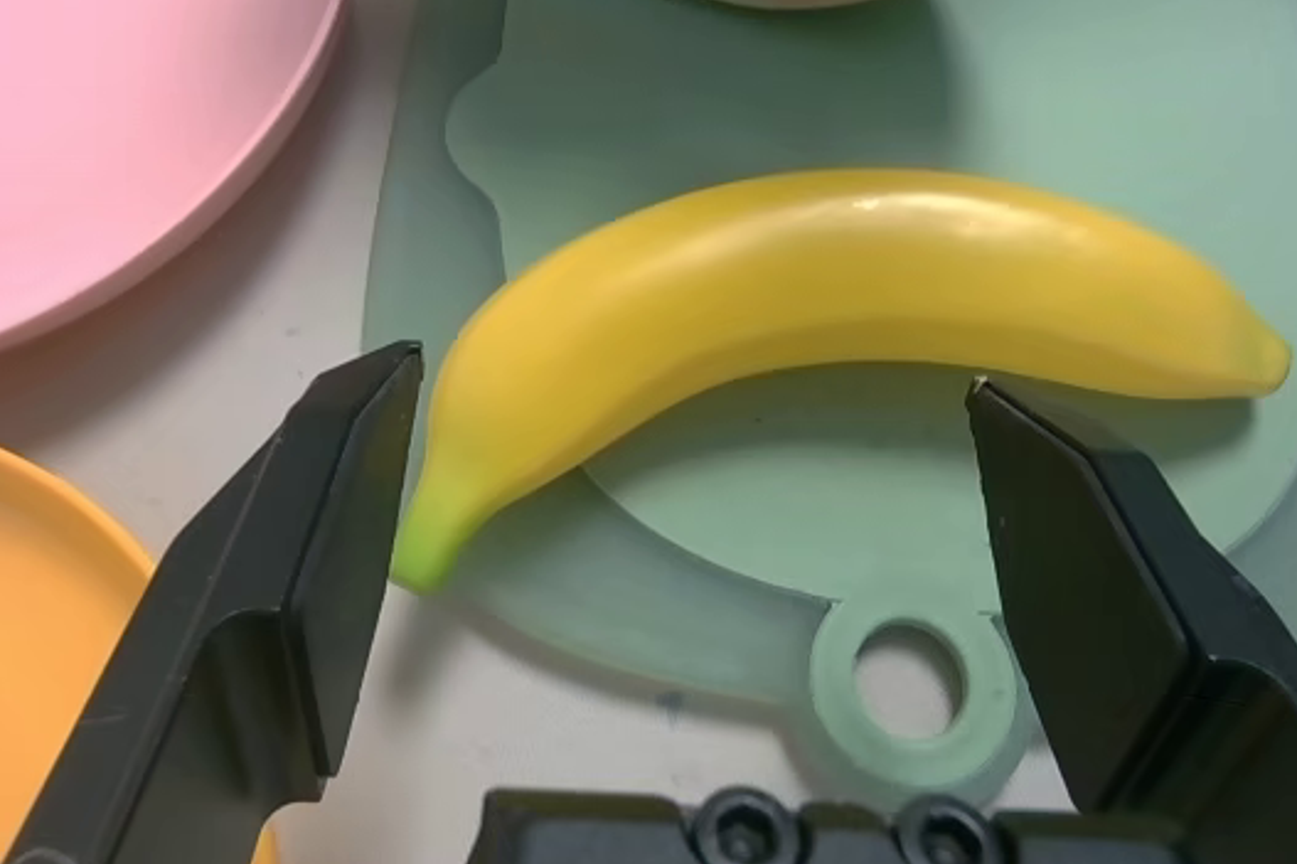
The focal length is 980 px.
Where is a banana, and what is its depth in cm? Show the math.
Position in the image: (722, 284)
Edge pixels: (429, 421), (1177, 246)
Apparent span = sqrt((1177 - 429)^2 + (421 - 246)^2) = 768 px
Real span ≈ 14.0 cm
Distance = focal length * real span / apparent span = 980 * 14.0 / 768 = 17.9 cm
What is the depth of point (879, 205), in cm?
17.8
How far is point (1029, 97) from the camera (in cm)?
22.2
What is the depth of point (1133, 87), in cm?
22.1
